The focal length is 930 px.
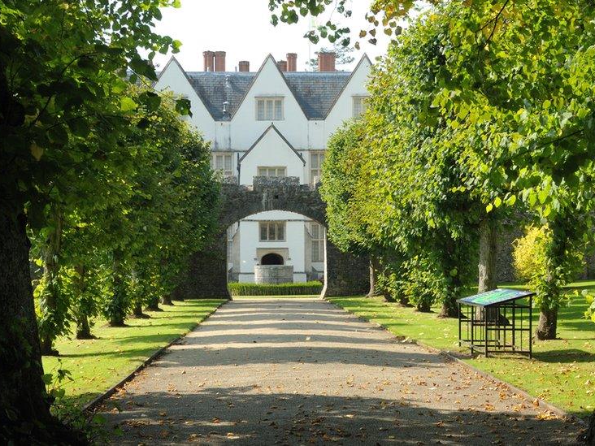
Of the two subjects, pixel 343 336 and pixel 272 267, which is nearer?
pixel 343 336

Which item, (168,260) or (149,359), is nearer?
(149,359)

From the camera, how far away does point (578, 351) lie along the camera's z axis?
17.2 meters

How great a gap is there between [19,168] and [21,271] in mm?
1159

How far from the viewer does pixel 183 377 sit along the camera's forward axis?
47.6ft

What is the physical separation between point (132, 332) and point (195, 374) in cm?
1042

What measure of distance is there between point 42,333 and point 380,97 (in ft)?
36.7

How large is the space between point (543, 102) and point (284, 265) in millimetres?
49552

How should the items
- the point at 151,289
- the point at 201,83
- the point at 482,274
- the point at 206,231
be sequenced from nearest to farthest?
the point at 482,274, the point at 151,289, the point at 206,231, the point at 201,83

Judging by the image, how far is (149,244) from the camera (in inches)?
1066

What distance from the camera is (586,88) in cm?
1182

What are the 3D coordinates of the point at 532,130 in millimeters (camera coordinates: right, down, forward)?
(2971, -1170, 11788)

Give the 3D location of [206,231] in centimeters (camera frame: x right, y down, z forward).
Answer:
(-414, 41, 4240)

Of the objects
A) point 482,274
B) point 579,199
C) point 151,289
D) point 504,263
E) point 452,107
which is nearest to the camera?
point 452,107

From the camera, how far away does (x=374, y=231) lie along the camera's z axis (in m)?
33.2

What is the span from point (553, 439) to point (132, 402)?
538cm

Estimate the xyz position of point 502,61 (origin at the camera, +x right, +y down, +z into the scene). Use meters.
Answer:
(2.93, -2.31, 13.30)

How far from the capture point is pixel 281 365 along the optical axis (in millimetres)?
16076

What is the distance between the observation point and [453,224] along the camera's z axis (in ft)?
73.1

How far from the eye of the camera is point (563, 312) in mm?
30972

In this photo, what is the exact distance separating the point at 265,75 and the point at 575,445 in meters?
57.0

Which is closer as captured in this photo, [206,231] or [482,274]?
[482,274]

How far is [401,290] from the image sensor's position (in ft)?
113
